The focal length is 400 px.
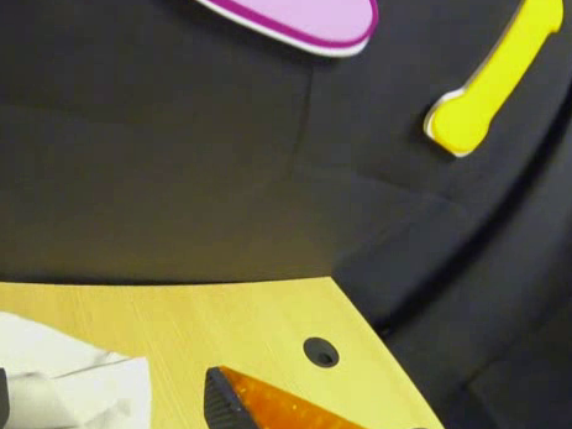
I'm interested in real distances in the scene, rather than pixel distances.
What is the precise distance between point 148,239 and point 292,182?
12.8cm

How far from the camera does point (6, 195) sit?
0.195 metres

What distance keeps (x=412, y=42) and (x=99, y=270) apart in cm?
33.6

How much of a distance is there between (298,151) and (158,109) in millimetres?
116

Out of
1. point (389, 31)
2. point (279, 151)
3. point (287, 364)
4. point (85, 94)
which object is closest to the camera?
point (85, 94)

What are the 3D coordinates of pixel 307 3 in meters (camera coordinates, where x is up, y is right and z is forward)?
(0.107, 0.020, 0.162)

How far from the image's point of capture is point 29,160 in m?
0.179

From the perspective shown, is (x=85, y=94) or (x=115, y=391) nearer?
(x=85, y=94)

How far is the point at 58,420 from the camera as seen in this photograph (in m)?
0.225

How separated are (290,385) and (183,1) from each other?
42.4 cm

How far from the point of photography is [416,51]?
0.245m

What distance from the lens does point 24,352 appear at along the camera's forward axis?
0.255 meters

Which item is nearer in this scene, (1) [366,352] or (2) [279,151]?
(2) [279,151]

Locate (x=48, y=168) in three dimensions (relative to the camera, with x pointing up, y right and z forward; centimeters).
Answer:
(3.0, -13.1, 19.1)

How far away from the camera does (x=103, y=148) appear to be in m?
0.198

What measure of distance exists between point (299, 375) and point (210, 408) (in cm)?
34.4

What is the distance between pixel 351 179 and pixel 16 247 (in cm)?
29.0

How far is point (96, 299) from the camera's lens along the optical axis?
359mm

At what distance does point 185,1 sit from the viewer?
0.468ft

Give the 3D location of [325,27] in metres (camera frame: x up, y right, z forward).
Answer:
(0.101, 0.028, 0.179)

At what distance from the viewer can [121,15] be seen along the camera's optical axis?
0.133 m

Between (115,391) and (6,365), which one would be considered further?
(115,391)

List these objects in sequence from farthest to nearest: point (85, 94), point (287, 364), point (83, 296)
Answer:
point (287, 364)
point (83, 296)
point (85, 94)
